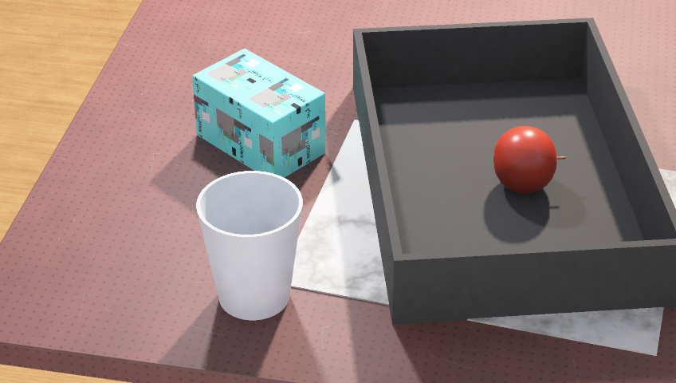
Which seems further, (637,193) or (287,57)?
(287,57)

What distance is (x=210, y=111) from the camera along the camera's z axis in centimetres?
146.5

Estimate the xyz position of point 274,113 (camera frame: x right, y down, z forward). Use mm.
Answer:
(-62, -76, 1406)

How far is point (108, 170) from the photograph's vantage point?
1.459 metres

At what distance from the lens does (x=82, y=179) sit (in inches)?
56.97

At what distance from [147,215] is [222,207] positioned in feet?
0.487

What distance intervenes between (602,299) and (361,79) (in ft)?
1.144

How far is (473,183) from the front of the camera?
1434 mm

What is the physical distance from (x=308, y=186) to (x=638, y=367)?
0.386 m

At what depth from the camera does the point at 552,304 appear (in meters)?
1.279

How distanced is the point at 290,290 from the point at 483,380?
0.643ft

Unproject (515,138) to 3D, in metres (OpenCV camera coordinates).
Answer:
(0.172, -0.051, 1.388)

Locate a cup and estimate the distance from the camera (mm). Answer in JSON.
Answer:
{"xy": [251, 259], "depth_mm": 1223}

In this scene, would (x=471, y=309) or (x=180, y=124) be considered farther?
(x=180, y=124)

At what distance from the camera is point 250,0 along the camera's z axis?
5.659 ft

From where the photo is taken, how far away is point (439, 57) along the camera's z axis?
1.553 m

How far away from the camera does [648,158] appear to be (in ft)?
4.419

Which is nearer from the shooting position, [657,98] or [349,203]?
[349,203]
